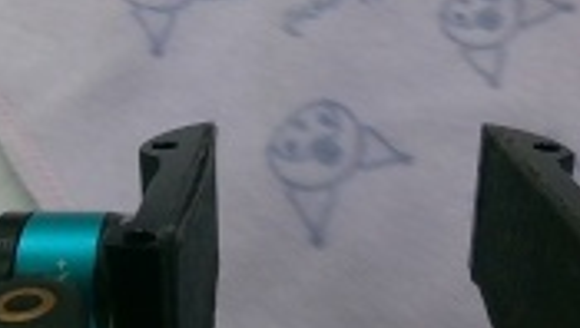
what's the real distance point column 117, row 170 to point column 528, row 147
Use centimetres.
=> 9.0 centimetres
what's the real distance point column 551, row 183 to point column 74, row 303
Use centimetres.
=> 5.6 centimetres
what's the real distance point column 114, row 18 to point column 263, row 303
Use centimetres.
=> 8.0 centimetres
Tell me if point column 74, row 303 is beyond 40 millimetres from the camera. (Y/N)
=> Y
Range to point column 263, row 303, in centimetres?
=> 14.0 centimetres
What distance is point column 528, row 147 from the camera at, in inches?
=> 3.8 inches
